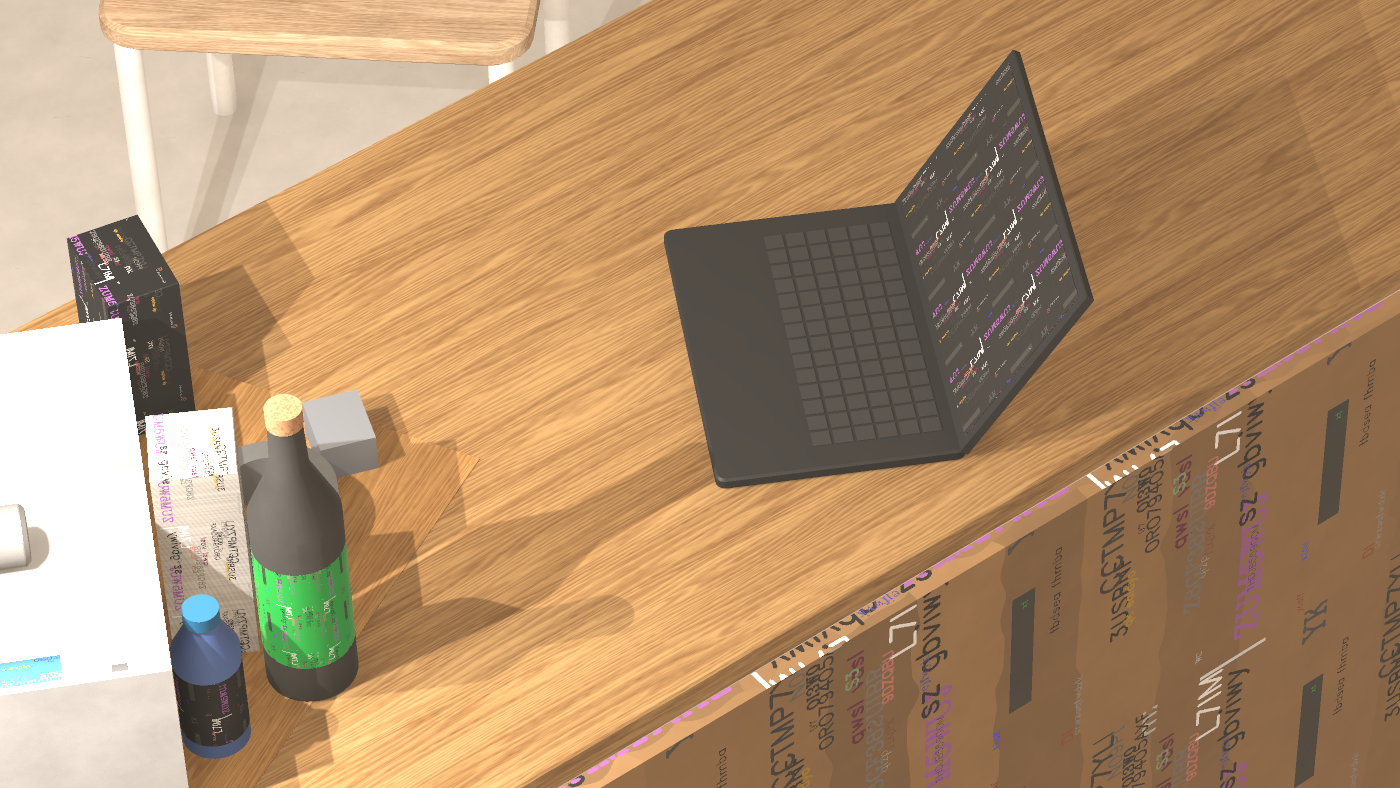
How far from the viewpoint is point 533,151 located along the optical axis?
4653mm

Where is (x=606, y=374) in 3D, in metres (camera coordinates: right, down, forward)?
(-0.081, -0.017, 4.448)

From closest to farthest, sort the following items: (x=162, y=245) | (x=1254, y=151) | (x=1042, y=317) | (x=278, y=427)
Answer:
(x=278, y=427) < (x=1042, y=317) < (x=1254, y=151) < (x=162, y=245)

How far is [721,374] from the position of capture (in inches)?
174.34

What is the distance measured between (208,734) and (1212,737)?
92.8 centimetres

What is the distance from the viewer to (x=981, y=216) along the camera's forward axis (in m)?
4.437

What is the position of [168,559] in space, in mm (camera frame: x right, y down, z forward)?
(-427, 133, 4138)

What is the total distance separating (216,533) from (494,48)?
111.2 cm

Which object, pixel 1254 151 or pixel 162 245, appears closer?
pixel 1254 151

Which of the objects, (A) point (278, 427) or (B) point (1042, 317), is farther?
(B) point (1042, 317)

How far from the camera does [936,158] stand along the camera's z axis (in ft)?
14.875

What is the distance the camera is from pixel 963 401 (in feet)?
14.354

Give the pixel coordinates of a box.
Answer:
(202, 517)

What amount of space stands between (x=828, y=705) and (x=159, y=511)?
21.82 inches

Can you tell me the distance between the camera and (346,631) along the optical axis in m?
4.157

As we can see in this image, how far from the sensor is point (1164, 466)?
4.203m

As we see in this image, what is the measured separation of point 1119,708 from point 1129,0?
751 millimetres

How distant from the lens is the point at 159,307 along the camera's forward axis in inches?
170.02
